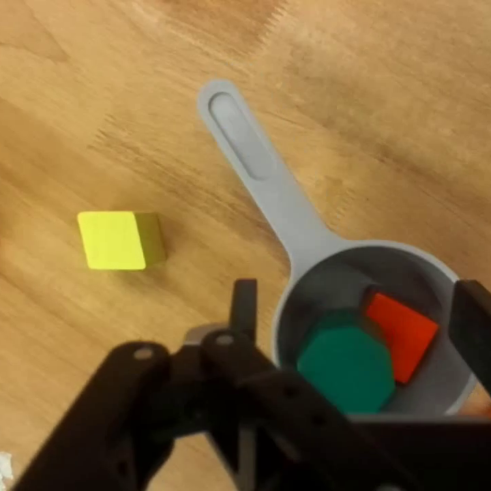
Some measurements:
grip width for the yellow block: 0.038 metres.
distance from camera to the yellow block: 0.239 metres.
